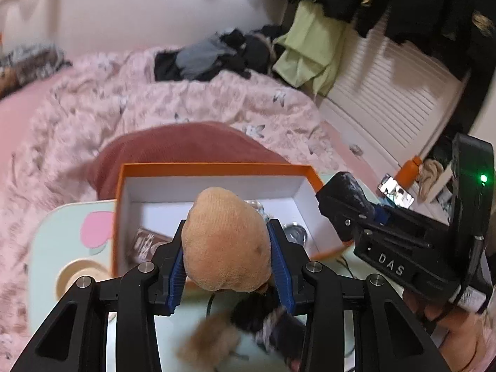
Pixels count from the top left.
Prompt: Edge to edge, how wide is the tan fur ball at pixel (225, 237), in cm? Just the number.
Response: 4.1

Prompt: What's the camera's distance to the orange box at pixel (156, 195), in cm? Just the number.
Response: 24.7

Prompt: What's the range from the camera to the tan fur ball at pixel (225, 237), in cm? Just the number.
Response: 9.1

